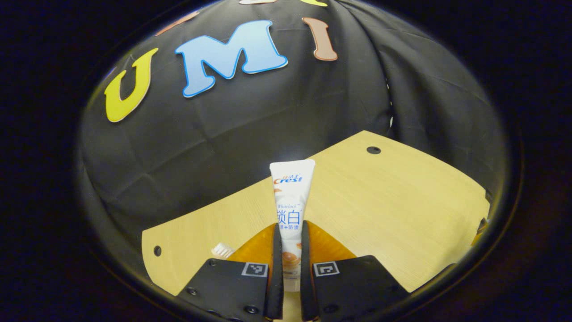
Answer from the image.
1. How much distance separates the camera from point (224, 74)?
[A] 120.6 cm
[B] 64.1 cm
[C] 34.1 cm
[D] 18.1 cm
C
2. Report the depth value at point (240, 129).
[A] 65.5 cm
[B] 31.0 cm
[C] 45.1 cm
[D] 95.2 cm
C
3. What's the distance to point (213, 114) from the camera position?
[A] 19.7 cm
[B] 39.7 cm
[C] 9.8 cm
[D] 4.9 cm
B
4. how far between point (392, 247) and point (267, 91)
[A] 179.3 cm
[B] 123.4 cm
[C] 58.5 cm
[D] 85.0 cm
C
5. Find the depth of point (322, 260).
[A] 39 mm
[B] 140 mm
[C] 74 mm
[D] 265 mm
C
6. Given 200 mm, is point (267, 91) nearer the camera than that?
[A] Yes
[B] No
B
